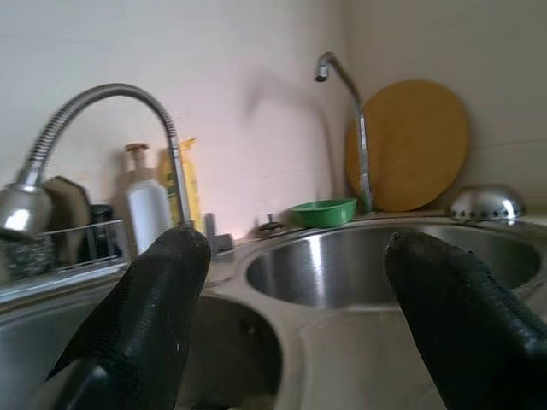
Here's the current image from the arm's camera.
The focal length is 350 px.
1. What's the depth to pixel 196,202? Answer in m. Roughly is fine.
Its depth is about 0.57 m.
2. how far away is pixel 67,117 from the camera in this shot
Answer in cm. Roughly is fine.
Close to 33 cm.
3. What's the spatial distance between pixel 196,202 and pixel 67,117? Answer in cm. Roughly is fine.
Somewhere around 26 cm.
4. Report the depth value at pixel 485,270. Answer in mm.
Roughly 70 mm from the viewpoint.
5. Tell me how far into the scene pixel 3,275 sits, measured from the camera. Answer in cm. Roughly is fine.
Around 43 cm.
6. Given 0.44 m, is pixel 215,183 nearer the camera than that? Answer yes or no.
No.
